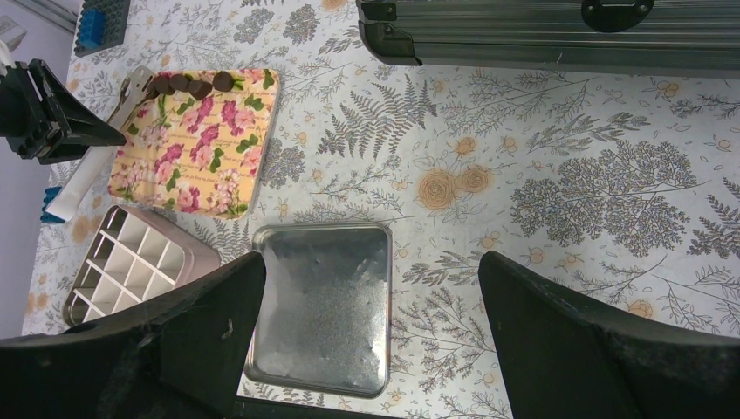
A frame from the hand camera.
Q1. Determine if the end effector, advanced 8.2 in along its pointing direction, would still be short of the silver metal tin at [319, 340].
A1. Nope

Q2. Is it a move to the right to line the TCP up with the silver metal tin at [319, 340]?
A2. Nope

